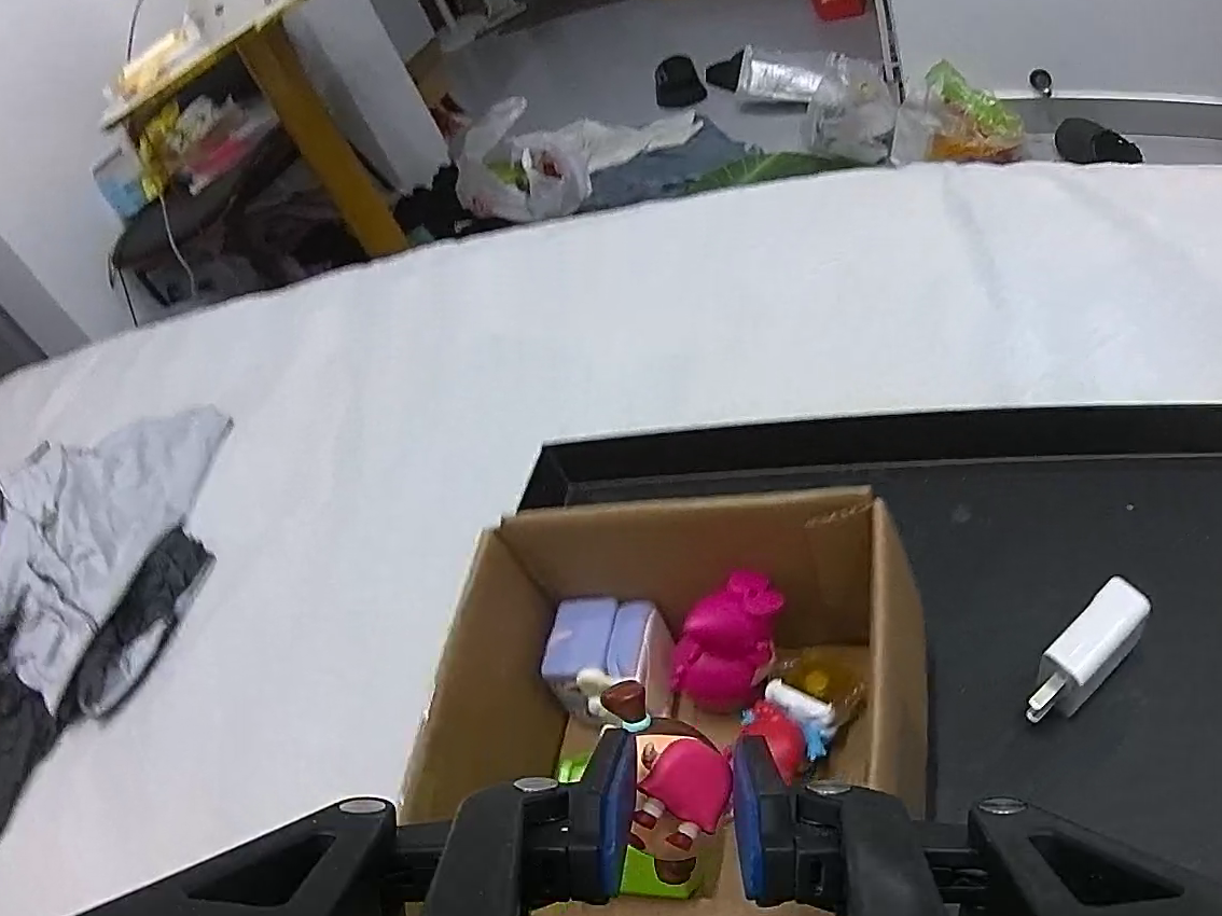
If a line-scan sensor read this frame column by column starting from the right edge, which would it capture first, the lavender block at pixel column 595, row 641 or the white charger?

The white charger.

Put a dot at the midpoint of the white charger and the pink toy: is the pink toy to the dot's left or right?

Left.

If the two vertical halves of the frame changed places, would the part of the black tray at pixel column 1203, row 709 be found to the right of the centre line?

No.

